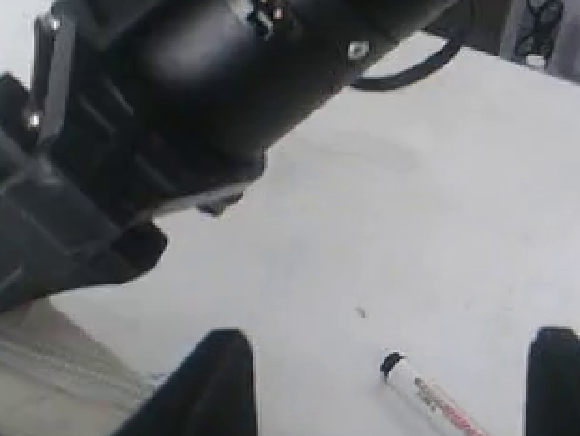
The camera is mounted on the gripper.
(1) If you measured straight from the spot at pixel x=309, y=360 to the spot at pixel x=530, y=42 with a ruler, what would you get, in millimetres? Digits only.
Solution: 1475
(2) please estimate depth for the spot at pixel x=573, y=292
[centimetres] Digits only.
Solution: 46.4
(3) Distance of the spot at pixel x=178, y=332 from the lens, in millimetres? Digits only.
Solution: 434
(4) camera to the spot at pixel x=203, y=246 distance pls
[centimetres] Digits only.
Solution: 47.5
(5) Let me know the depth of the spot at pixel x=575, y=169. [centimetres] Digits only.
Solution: 53.9
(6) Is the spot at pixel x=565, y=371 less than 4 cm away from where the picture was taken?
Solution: no
